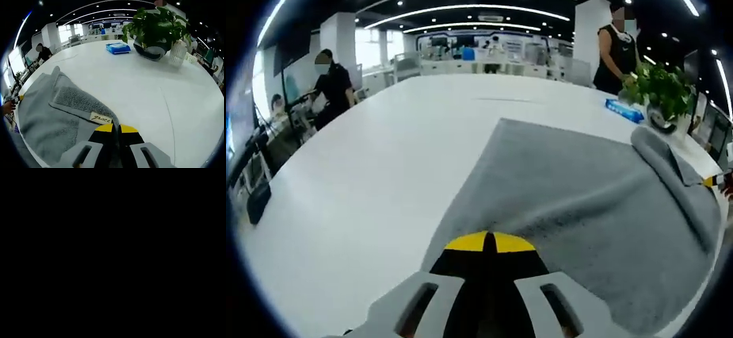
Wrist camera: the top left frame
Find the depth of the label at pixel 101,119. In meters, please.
Maybe 0.116 m.
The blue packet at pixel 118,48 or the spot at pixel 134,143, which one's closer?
Going with the spot at pixel 134,143.
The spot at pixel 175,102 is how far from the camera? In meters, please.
Somewhere near 0.138 m.
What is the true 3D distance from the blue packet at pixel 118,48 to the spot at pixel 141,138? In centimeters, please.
It comes to 39.0 cm.
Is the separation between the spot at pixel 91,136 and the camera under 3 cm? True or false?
false
